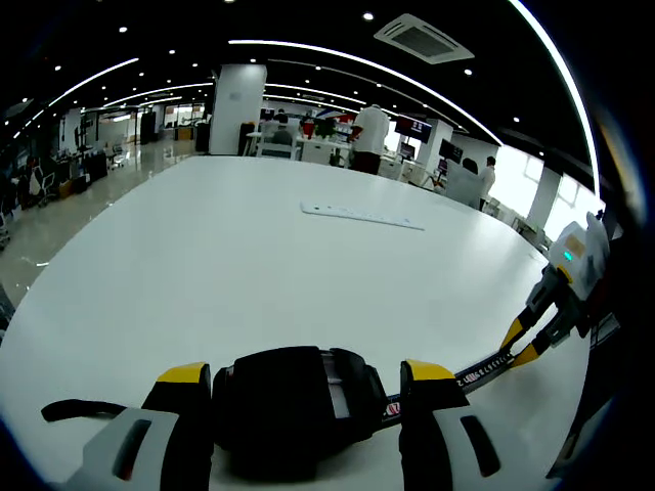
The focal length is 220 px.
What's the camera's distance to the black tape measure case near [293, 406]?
~6 centimetres.

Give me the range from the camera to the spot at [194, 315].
~17 centimetres.

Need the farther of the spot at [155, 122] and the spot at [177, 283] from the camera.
The spot at [155, 122].

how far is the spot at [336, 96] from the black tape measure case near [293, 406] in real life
~685 centimetres.

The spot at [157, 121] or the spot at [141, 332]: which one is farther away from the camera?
The spot at [157, 121].

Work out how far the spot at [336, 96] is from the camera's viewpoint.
~496 centimetres.

